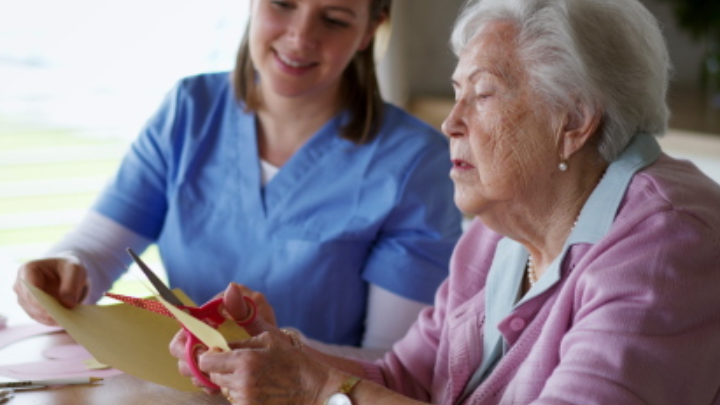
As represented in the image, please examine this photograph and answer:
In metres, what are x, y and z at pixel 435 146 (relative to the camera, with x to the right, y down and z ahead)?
(0.13, -0.10, 2.07)

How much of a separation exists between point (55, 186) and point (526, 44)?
9.38 ft

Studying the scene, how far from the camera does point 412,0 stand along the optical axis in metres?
3.72

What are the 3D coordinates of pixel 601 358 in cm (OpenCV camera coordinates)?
(25, 16, 124)

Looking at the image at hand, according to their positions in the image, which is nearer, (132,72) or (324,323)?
(324,323)

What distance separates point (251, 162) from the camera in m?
2.14

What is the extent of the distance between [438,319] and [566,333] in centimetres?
40

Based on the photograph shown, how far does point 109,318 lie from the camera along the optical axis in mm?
1588

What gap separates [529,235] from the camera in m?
1.52

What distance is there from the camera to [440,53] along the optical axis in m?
3.76

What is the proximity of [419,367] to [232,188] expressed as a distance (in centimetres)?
61

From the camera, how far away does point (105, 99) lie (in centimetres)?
389

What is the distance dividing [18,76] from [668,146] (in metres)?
2.02

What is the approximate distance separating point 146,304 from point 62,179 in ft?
8.65

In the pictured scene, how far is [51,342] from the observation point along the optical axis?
1739 mm

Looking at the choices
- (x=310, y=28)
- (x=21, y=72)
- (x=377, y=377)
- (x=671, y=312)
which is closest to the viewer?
(x=671, y=312)

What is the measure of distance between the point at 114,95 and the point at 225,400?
2.58 m

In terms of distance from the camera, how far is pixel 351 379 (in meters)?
1.32

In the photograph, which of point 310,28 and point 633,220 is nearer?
point 633,220

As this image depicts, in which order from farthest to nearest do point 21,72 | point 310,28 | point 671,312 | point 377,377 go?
point 21,72
point 310,28
point 377,377
point 671,312

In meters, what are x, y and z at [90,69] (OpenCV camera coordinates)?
(-0.88, -0.43, 3.85)

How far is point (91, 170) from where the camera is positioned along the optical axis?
160 inches
